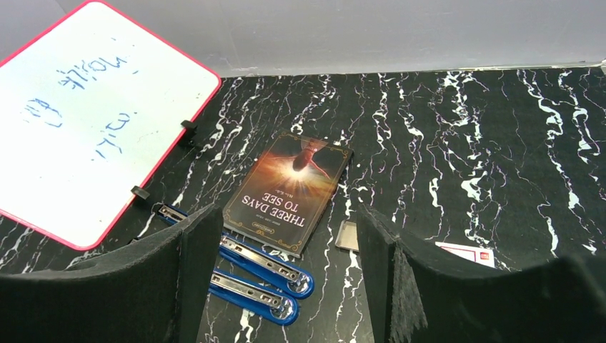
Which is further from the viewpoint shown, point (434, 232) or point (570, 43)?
point (570, 43)

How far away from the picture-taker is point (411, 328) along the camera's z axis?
77mm

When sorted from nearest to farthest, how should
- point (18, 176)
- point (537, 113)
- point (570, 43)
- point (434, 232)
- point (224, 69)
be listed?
1. point (434, 232)
2. point (18, 176)
3. point (537, 113)
4. point (570, 43)
5. point (224, 69)

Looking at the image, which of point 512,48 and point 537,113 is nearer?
point 537,113

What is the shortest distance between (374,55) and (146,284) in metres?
0.679

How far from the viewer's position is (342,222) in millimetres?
453

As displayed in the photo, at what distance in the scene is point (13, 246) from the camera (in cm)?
55.8

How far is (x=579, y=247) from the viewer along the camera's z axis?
0.380 metres

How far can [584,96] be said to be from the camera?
1.709 ft

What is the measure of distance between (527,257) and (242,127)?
1.706ft

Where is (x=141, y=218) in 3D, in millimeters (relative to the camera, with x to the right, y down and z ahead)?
(-285, 77, 541)

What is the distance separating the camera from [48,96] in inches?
20.40

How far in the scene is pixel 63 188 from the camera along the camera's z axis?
1.593 ft

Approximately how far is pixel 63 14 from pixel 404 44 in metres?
0.800

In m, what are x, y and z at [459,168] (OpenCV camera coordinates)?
(0.243, -0.009, 0.482)

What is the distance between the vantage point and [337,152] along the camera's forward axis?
0.537 metres

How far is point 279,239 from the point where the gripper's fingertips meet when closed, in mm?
318

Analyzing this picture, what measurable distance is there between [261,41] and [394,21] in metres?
0.291

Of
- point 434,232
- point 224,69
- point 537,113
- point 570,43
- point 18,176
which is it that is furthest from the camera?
point 224,69

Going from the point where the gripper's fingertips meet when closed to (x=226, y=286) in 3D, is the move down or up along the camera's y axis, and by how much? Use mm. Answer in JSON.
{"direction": "down", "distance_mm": 131}

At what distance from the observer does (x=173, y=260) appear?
0.095 m

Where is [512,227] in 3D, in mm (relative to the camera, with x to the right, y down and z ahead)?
(279, 71, 411)

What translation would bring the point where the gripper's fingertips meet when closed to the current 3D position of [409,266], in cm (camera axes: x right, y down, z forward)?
(3.5, 0.5, -7.2)

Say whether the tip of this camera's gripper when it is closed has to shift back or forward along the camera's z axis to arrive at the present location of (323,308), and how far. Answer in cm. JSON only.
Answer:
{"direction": "forward", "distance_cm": 24.5}

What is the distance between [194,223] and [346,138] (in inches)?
18.59

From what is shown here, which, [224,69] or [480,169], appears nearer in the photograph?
[480,169]

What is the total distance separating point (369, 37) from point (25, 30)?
0.739m
